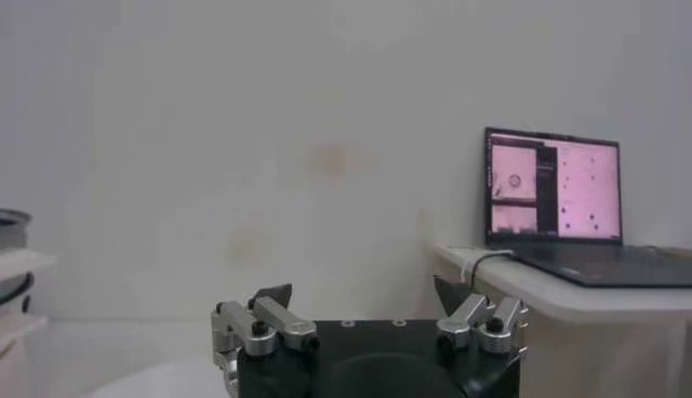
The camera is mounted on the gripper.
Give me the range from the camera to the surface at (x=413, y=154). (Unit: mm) 759 millimeters.
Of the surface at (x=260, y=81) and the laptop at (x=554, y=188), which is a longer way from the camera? The laptop at (x=554, y=188).
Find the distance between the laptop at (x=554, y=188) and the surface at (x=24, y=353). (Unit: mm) 955 millimeters.
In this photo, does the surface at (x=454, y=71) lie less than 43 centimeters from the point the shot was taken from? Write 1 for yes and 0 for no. 0
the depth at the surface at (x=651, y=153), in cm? 90.9 centimeters.
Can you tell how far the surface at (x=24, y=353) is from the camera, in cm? 40.2 centimeters.
